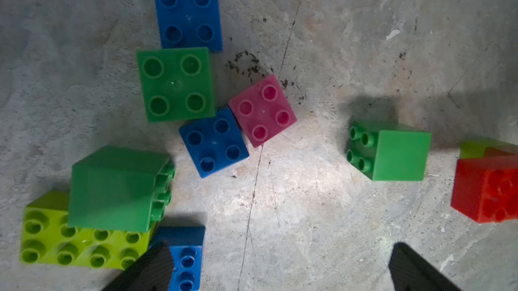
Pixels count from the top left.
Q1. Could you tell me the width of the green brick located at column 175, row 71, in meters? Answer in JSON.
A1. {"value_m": 0.032}

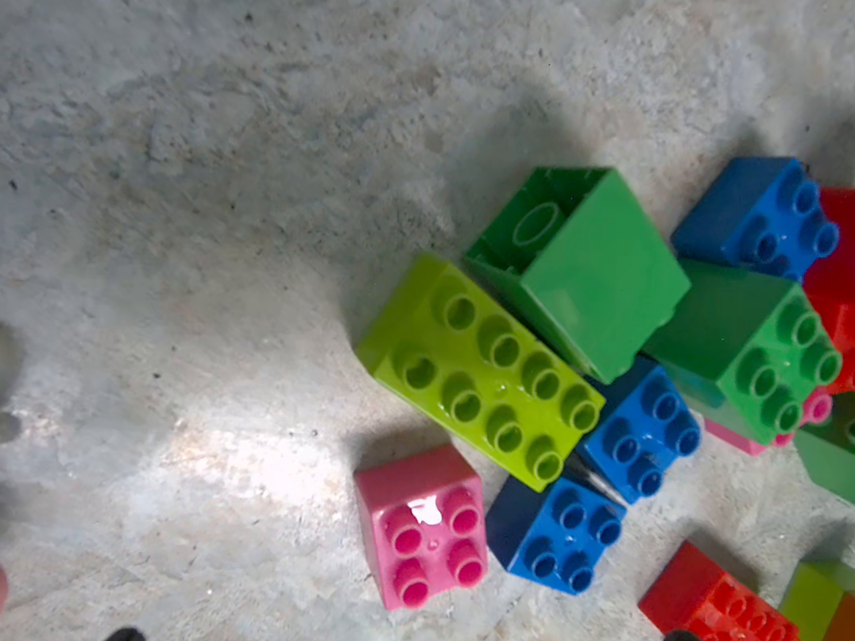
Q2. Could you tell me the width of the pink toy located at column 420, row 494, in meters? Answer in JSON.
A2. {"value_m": 0.032}

